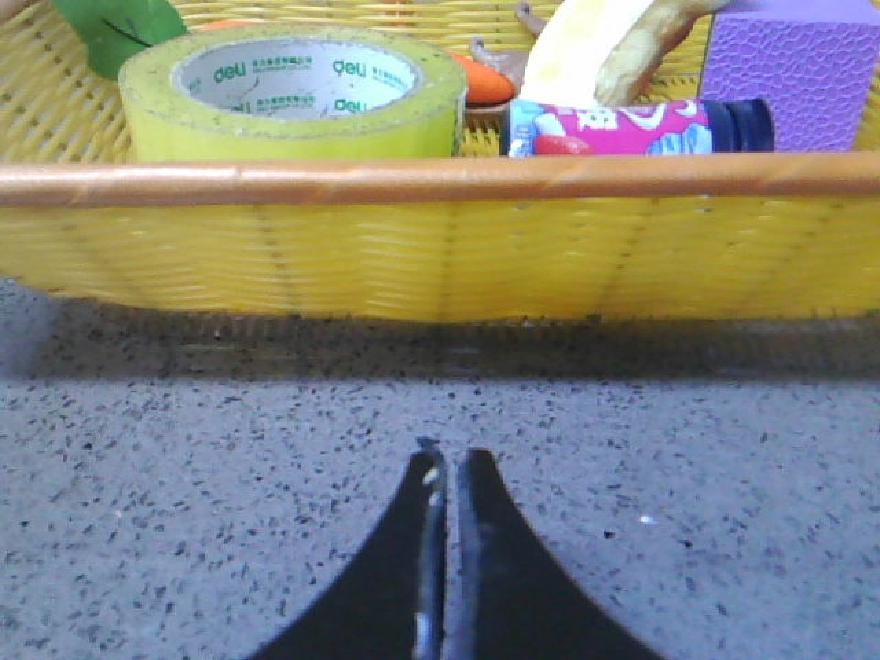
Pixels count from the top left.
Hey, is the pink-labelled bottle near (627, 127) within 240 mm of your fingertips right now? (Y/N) Y
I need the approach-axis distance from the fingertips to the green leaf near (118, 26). roughly 21.7 cm
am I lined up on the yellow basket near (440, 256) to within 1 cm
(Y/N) N
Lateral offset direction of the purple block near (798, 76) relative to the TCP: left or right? right
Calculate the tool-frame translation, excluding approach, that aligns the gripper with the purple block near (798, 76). right: 13.9 cm, up: 6.5 cm
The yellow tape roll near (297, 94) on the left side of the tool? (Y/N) Y
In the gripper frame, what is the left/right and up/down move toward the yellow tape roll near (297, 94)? left: 5.7 cm, up: 5.9 cm
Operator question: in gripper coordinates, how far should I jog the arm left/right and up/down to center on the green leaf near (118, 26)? left: 13.6 cm, up: 8.4 cm
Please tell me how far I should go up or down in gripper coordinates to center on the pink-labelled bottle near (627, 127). up: 5.2 cm
